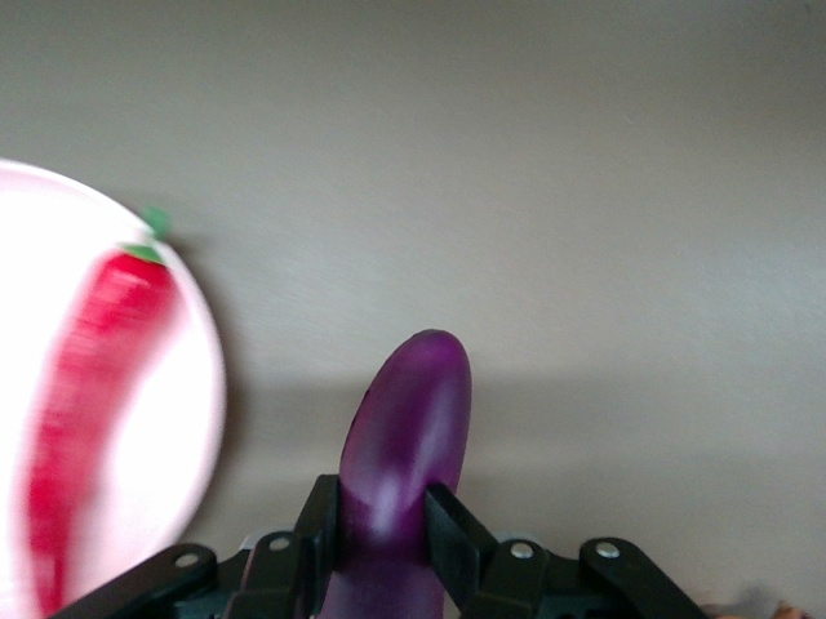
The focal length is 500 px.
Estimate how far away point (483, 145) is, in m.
0.258
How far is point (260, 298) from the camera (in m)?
0.241
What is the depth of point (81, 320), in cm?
20.3
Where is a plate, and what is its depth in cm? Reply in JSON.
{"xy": [61, 225], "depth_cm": 22.1}
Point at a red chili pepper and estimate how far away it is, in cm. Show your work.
Pixel: (121, 316)
Opposite edges: (31, 555), (146, 245)
Apparent size = √((146 − 31)² + (555 − 245)²) = 331 px
Actual size ≈ 13.2 cm
Distance = focal length × actual size / apparent size = 500 × 13.2 / 331 = 19.9 cm
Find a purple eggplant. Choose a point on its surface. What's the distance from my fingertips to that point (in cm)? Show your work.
Where the fingertips would meet: at (385, 504), depth ≈ 16.4 cm
Purple eggplant: at (408, 431), depth ≈ 14.4 cm
Forward = object depth − fingertip depth = 14.4 − 16.4 = -2.0 cm
Right of the fingertips ≈ 0.8 cm
Down from the fingertips ≈ -2.9 cm
Straight-line distance = √(forward² + right² + down²) = √((-2.0)² + 0.8² + (-2.9)²) = 3.6 cm
